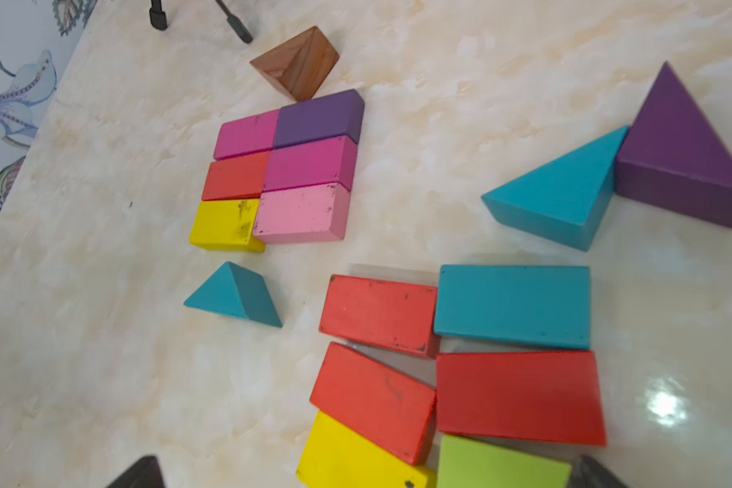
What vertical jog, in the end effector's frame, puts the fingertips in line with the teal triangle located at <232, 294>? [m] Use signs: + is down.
0.035
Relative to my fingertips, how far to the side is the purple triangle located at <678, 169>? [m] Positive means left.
-0.107
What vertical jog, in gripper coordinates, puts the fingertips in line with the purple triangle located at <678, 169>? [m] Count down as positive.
-0.048
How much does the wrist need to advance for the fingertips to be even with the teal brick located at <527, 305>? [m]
0.077
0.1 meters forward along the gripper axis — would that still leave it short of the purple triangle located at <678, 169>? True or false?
false
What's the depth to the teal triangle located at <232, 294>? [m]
0.230
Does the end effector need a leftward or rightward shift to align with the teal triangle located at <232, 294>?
left
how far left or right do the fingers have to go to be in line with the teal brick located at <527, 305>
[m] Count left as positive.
-0.064
